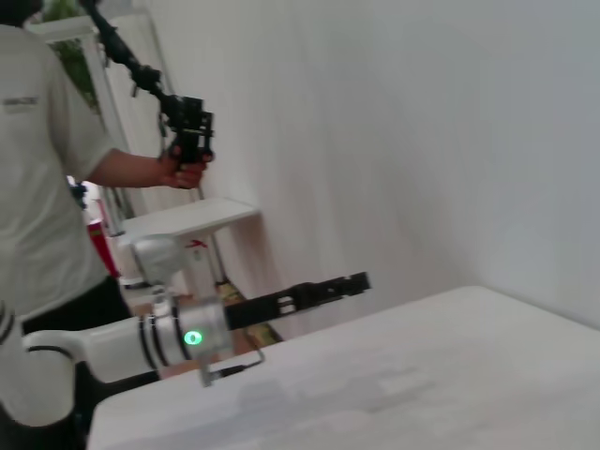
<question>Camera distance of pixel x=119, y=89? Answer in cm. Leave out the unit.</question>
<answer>292.3</answer>
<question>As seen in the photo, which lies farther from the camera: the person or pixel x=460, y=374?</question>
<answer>person</answer>
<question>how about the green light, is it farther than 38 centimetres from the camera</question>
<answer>yes</answer>
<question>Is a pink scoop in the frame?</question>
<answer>no</answer>
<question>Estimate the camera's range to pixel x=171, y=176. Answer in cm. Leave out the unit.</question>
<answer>115.8</answer>
